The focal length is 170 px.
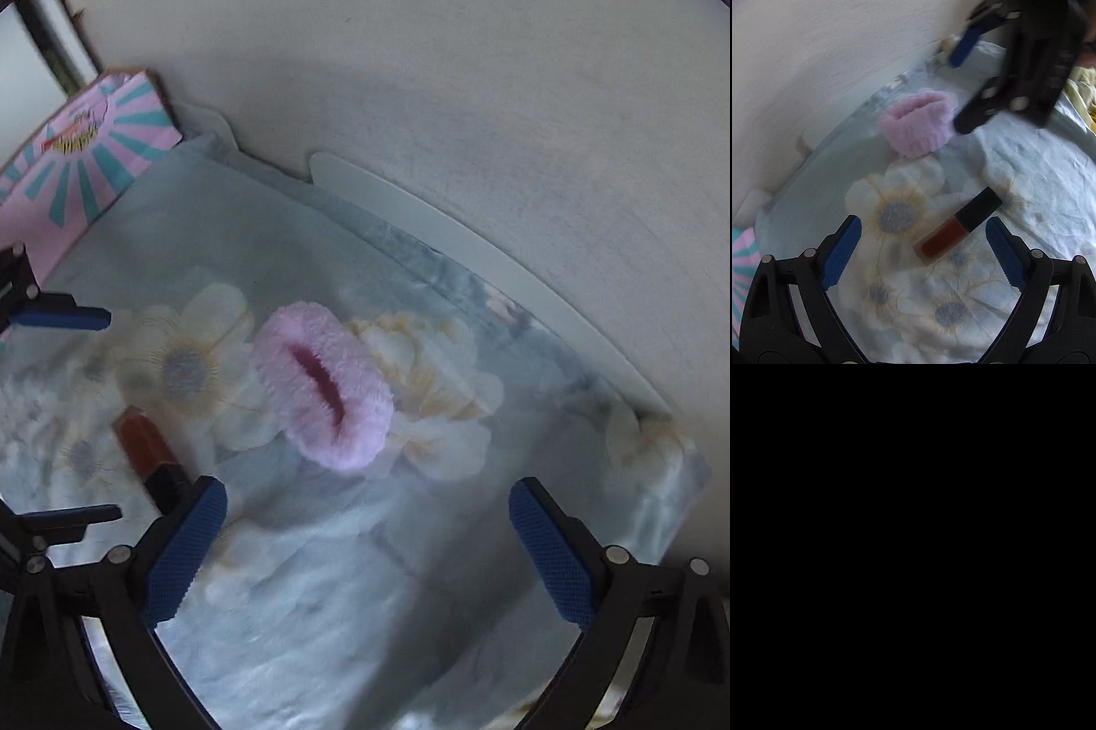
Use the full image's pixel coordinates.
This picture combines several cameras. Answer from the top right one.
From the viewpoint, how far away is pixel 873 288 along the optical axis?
13.4 cm

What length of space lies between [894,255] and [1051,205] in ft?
0.516

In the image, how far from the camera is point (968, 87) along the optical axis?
0.670 ft

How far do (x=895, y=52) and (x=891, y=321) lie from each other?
313 millimetres

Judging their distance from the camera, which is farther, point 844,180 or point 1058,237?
point 844,180

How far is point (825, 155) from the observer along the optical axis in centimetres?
20.2

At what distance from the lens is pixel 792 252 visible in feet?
0.536

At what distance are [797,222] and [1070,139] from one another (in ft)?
1.182

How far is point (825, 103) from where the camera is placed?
0.185 meters

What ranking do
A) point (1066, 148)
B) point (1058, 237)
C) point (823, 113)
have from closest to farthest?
point (1058, 237) < point (1066, 148) < point (823, 113)

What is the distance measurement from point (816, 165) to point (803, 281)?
0.590ft

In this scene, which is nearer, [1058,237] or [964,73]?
[1058,237]

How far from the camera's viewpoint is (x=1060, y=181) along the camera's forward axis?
0.439ft

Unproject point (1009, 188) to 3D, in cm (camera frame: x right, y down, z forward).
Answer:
(9.0, 0.7, 14.5)

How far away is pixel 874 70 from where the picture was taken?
19.4 centimetres

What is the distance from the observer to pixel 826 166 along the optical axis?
0.199 meters

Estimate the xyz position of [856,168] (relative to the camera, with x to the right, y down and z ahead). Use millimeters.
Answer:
(-65, -15, 188)
